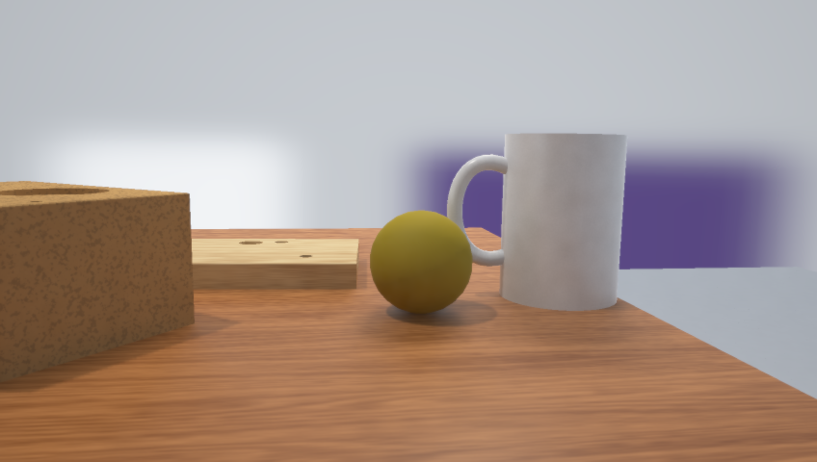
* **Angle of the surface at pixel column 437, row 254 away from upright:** 17°
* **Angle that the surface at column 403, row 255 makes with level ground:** 75°
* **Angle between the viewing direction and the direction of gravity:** 82°
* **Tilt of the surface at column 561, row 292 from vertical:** 0°
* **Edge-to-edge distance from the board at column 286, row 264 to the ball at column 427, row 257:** 4.0 centimetres
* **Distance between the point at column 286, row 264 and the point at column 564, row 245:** 17.9 centimetres
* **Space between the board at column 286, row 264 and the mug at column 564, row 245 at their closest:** 6.7 centimetres
